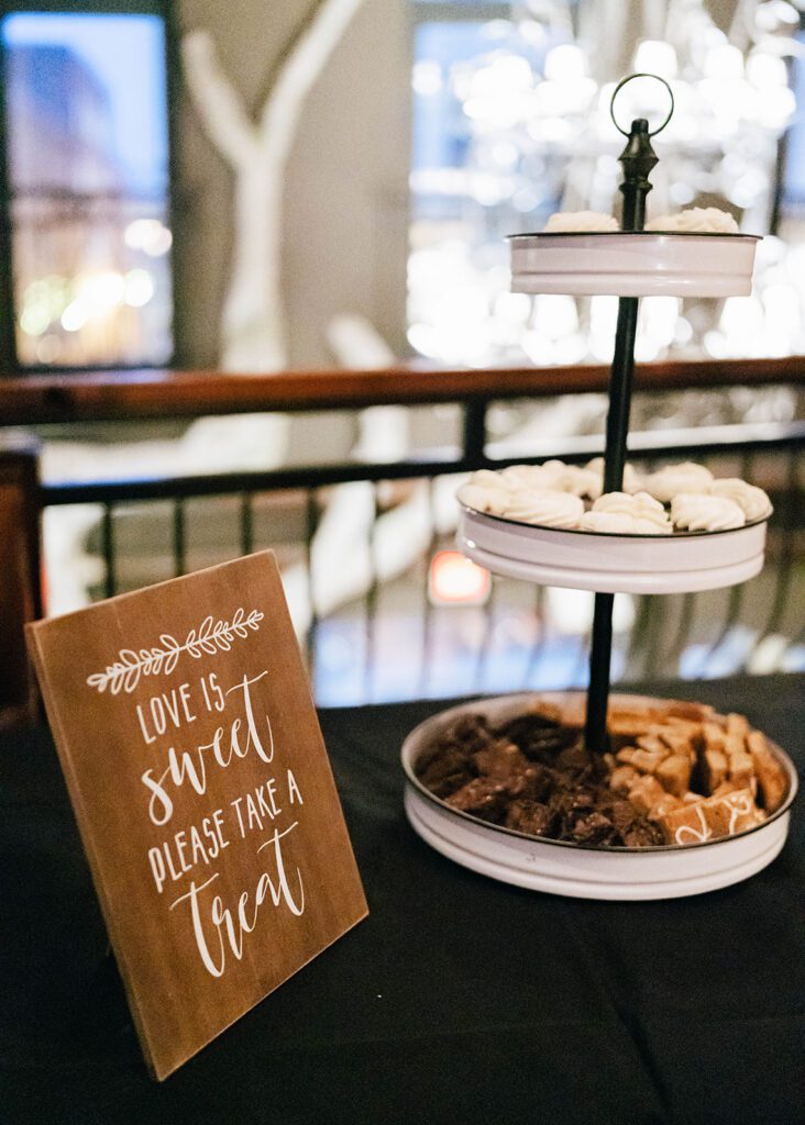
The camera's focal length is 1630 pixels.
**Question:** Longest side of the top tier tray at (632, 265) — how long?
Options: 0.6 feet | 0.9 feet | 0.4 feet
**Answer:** 0.6 feet

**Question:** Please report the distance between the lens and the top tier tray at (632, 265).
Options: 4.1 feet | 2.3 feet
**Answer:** 4.1 feet

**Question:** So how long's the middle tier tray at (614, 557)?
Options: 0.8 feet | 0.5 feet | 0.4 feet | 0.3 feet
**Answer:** 0.8 feet

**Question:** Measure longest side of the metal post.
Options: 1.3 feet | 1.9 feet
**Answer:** 1.9 feet

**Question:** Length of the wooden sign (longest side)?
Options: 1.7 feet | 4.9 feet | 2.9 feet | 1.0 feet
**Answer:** 1.0 feet

